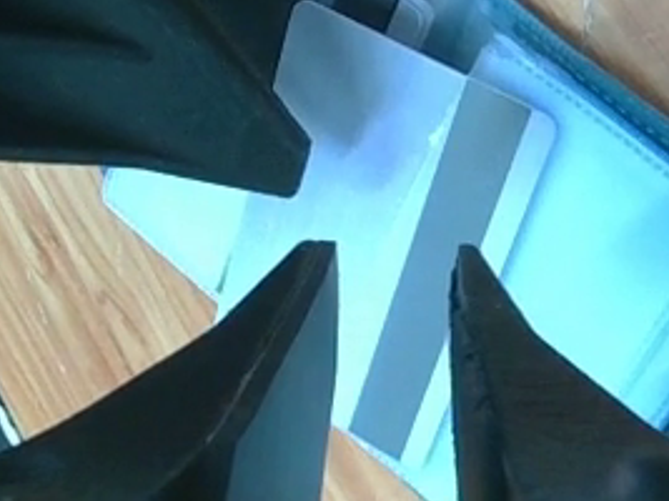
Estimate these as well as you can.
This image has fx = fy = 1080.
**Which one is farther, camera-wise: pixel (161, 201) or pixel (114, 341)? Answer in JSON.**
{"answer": "pixel (114, 341)"}

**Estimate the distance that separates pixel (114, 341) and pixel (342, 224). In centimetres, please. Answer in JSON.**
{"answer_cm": 11.3}

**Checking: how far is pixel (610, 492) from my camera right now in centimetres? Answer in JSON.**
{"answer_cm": 4.1}

